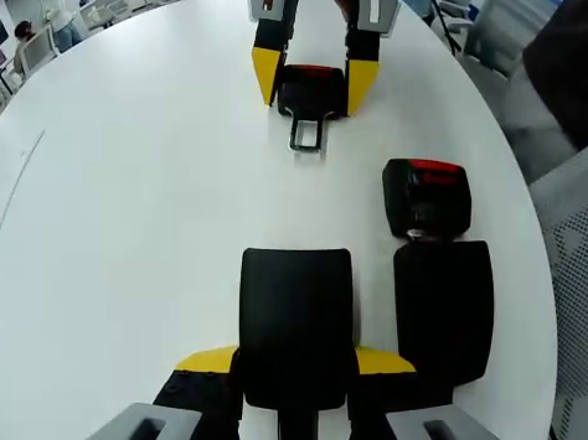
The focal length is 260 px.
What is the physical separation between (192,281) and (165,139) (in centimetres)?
12.2

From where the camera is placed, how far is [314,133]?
7.31 inches

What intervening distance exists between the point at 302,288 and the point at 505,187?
0.624 ft

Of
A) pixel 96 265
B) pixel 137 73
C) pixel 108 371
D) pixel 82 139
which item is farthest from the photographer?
pixel 137 73

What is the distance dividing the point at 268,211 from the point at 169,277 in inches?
2.90

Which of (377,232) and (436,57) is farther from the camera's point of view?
(436,57)

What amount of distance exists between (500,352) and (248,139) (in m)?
0.234

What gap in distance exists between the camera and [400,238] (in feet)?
0.492

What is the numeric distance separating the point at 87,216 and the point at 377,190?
0.724 ft

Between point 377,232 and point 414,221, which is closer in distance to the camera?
point 414,221

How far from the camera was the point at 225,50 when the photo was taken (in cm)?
24.7

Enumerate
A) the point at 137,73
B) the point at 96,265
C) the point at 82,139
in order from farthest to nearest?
the point at 137,73 → the point at 82,139 → the point at 96,265

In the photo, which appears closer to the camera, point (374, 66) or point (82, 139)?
point (374, 66)

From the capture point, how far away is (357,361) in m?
0.087

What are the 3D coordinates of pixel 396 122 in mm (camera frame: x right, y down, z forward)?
(83, -79, 192)

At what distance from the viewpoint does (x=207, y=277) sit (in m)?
0.144

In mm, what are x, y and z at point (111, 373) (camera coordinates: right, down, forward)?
(-117, 99, 117)

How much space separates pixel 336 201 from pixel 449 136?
12.2 centimetres

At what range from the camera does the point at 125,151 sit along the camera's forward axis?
0.616 ft

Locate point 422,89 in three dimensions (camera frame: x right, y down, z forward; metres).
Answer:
(0.125, -0.127, 0.212)

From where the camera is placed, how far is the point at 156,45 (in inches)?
10.81

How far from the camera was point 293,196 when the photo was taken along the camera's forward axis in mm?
164

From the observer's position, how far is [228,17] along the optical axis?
0.294 metres
